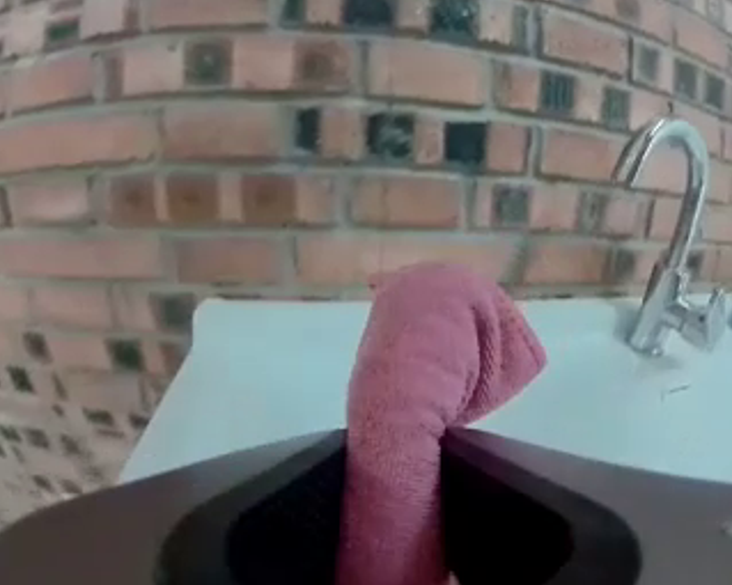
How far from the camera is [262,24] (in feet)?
0.81

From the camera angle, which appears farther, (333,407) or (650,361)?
(650,361)

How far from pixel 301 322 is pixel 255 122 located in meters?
0.20

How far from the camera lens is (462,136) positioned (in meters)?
0.30

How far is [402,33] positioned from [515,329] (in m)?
0.29

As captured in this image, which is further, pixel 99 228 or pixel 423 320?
pixel 99 228

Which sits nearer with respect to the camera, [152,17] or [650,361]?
[152,17]

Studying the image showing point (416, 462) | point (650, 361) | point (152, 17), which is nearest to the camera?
point (416, 462)

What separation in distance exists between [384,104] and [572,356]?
0.33m

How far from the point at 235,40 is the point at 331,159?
0.14 metres

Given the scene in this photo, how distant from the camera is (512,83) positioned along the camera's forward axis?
0.933ft

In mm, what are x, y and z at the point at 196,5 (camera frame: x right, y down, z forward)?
(-154, -250, 232)

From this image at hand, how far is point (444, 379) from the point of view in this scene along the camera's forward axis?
9.7 cm

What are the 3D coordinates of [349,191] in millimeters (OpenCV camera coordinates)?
(-15, -95, 316)

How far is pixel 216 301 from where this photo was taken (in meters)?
0.34

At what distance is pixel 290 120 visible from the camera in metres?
0.28

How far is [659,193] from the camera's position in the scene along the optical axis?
34.3 centimetres

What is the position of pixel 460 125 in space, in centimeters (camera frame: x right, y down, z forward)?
(8.8, -15.8, 29.8)

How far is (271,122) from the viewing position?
28.4 cm

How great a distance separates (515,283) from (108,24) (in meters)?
0.50

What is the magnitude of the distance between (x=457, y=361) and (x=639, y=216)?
416mm

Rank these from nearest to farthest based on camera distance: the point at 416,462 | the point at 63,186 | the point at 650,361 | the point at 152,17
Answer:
the point at 416,462 → the point at 152,17 → the point at 63,186 → the point at 650,361

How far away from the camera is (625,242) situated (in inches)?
14.39
